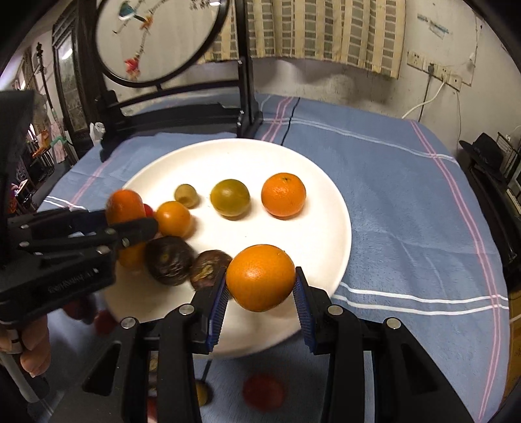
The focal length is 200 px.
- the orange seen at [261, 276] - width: 37 mm
